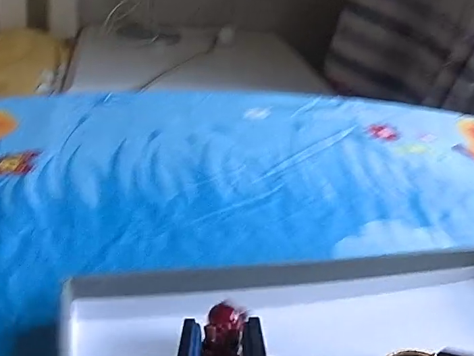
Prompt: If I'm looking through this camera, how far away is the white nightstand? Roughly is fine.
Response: 33 inches

